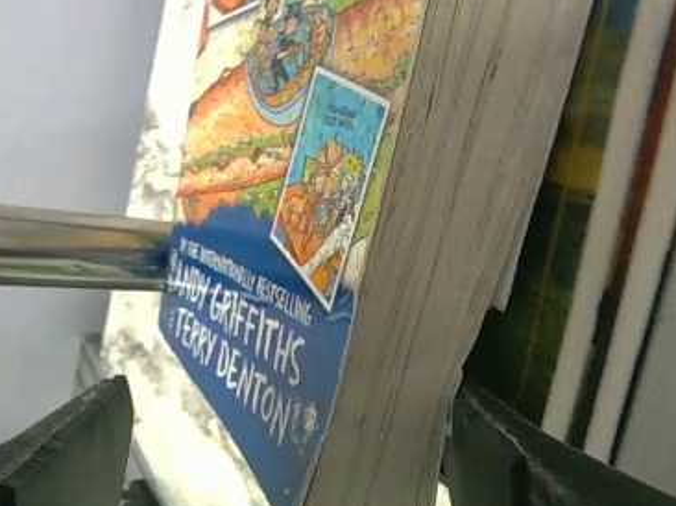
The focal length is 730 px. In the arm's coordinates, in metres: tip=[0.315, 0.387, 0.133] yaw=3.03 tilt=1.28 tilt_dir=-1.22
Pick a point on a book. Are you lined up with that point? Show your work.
Book: at (399, 4)
Spot straight below the gripper: (283, 395)
Error right in the image ≈ 0.045 m
Error up in the image ≈ 0.062 m
Image right, in the arm's axes = (cos(yaw), sin(yaw)) = (cos(3.03), sin(3.03)) = (-0.994, 0.111)
Image up, in the arm's axes = (-sin(yaw), cos(yaw)) = (-0.111, -0.994)
Move = error right × image right + error up × image up = 0.045 × (-0.994, 0.111) + 0.062 × (-0.111, -0.994) = (-0.052, -0.057) m
New position = tip + move = (0.315, 0.387) + (-0.052, -0.057) = (0.263, 0.330) m
Length of the move = √((-0.052)² + (-0.057)²) = 0.077 m
Lined up (within 0.02 m)? 0.077 ≥ 0.02, so no
